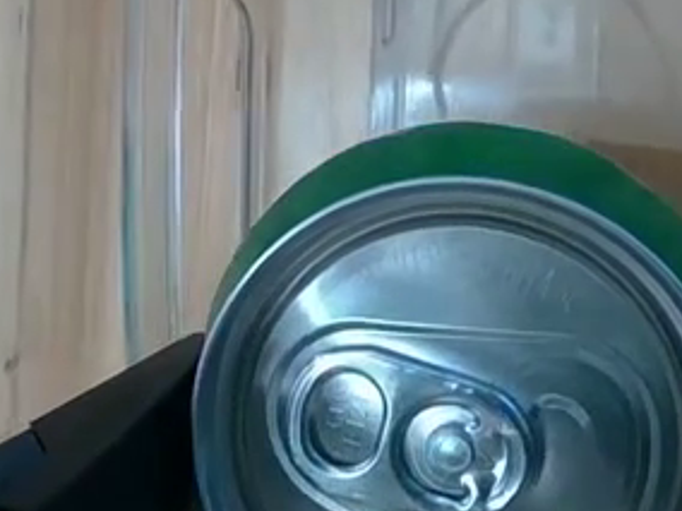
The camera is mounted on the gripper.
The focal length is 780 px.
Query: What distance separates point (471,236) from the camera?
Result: About 82 mm
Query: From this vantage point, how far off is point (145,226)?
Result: About 237 mm
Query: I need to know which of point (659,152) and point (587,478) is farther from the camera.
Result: Point (659,152)
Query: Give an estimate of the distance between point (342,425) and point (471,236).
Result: About 25 mm
